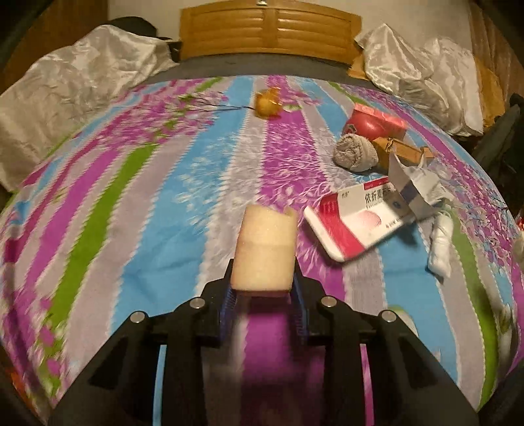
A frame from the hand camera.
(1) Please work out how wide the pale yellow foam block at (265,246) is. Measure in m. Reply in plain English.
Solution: In reality, the pale yellow foam block at (265,246) is 0.032 meters wide.
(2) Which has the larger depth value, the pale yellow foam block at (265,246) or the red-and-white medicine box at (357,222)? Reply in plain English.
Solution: Between the pale yellow foam block at (265,246) and the red-and-white medicine box at (357,222), the greater distance from the camera belongs to the red-and-white medicine box.
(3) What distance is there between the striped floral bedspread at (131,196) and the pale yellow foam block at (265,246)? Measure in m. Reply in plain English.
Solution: The distance from the striped floral bedspread at (131,196) to the pale yellow foam block at (265,246) is 0.190 meters.
